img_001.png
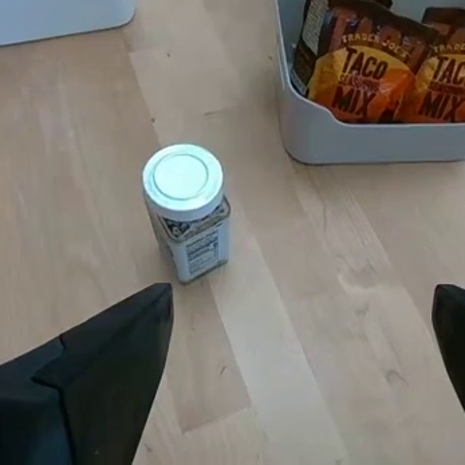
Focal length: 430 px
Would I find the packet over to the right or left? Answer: Right.
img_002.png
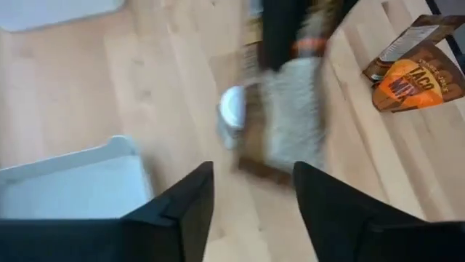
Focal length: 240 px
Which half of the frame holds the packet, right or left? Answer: Right.
